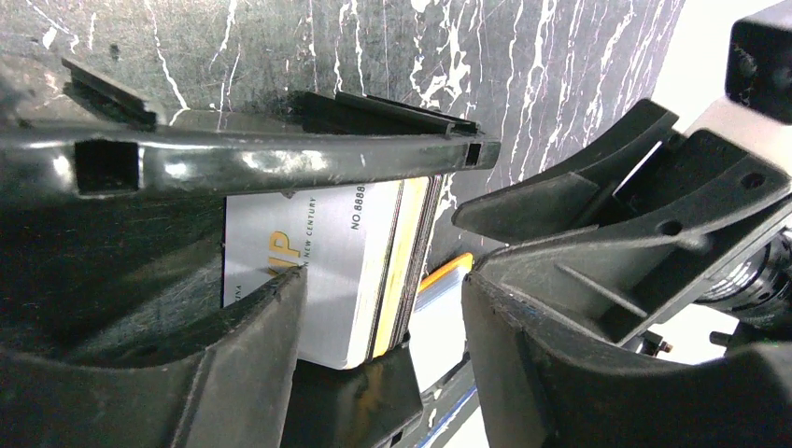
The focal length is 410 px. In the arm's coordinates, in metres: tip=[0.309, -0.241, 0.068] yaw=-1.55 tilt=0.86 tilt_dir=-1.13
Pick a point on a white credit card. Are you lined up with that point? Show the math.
White credit card: at (320, 229)
Where the gripper would land if it went straight down: (382, 275)
Offset right in the picture ≈ -0.014 m
Offset up in the picture ≈ 0.020 m
Picture right, in the arm's axes = (cos(yaw), sin(yaw)) = (cos(-1.55), sin(-1.55)) = (0.021, -1.000)
Picture up, in the arm's axes = (-sin(yaw), cos(yaw)) = (1.000, 0.021)
Move = offset right * picture right + offset up * picture up = -0.014 * (0.021, -1.000) + 0.020 * (1.000, 0.021) = (0.020, 0.014) m
Goal = tip + move = (0.309, -0.241) + (0.020, 0.014) = (0.329, -0.227) m
Distance to move = sqrt(0.020^2 + 0.014^2) = 0.024 m
Lined up (within 0.02 m)? 0.024 >= 0.02, so no
